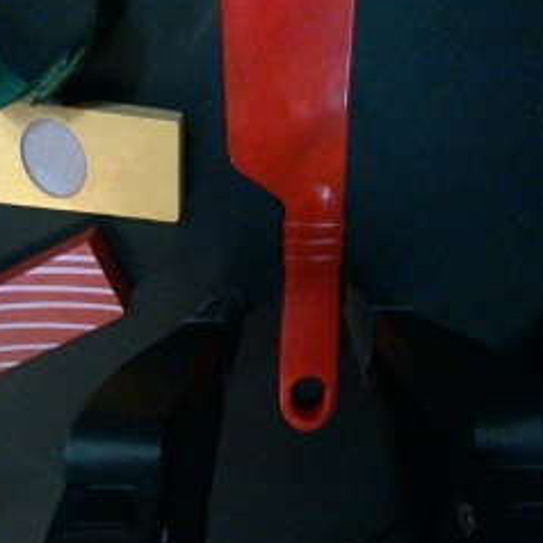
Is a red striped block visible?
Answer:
Yes.
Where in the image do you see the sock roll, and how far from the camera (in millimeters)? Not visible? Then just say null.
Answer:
null
